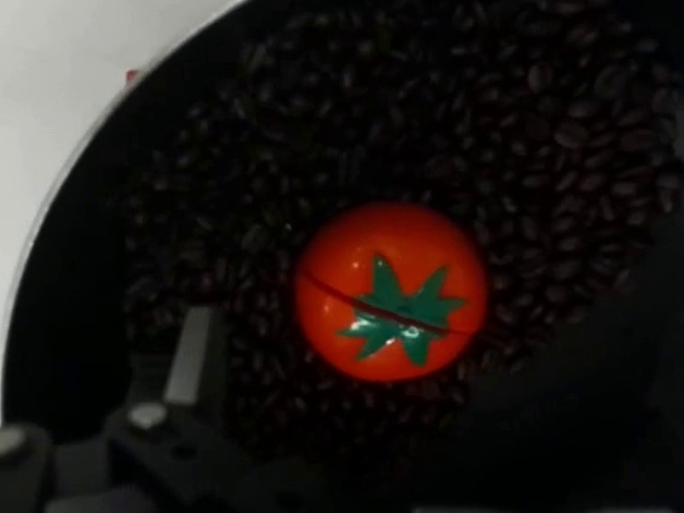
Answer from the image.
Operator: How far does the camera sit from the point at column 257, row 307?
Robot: 289 millimetres
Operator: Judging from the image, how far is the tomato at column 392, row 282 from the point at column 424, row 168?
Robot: 46 millimetres
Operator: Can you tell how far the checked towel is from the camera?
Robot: I'd need a view that shows the checked towel, and this one doesn't.
